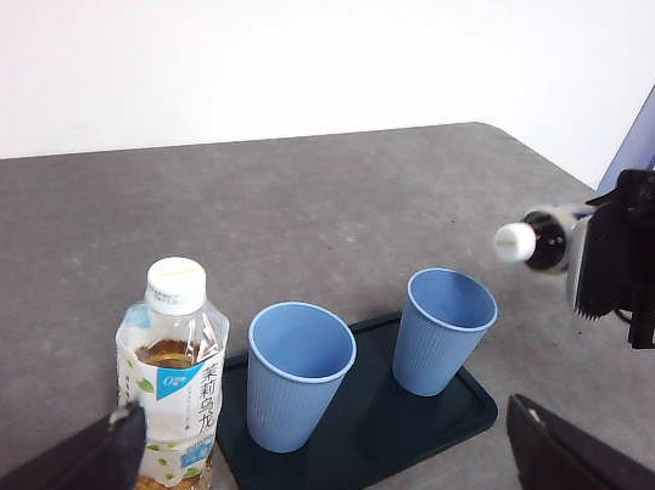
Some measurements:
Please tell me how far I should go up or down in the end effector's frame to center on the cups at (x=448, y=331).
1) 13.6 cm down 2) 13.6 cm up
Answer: 1)
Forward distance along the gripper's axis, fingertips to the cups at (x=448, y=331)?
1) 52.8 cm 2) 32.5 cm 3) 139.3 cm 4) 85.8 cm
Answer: 2)
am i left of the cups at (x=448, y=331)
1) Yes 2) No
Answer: 1)
